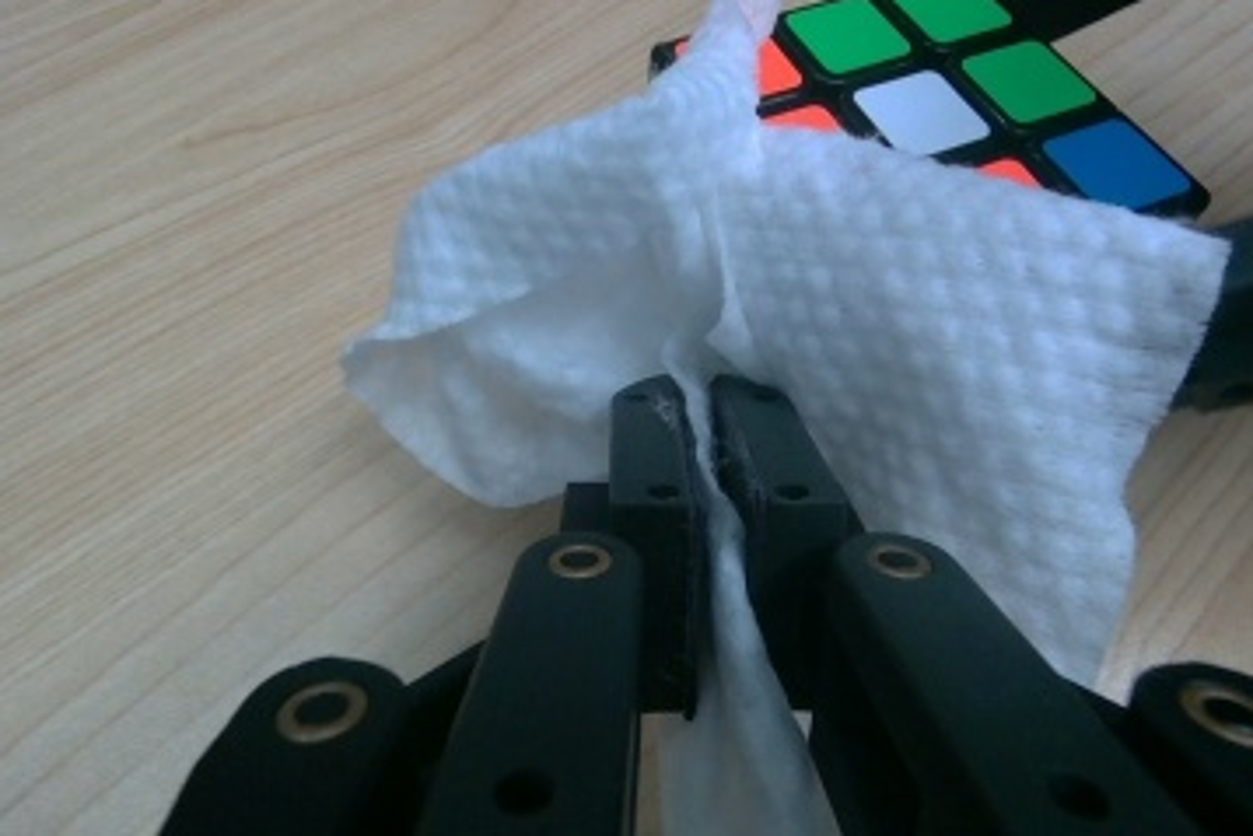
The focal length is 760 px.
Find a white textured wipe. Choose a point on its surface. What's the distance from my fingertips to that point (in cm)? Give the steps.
Where the fingertips would meet: at (687, 467), depth ~ 11.4 cm
White textured wipe: at (964, 309), depth ~ 7.7 cm
Forward = object depth - fingertip depth = 7.7 - 11.4 = -3.7 cm
Right of the fingertips ~ 2.5 cm
Down from the fingertips ~ -1.8 cm
Total distance = sqrt(forward**2 + right**2 + down**2) = sqrt((-3.7)**2 + 2.5**2 + (-1.8)**2) = 4.8 cm
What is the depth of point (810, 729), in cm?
7.6
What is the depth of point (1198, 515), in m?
0.136
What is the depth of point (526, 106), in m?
0.184
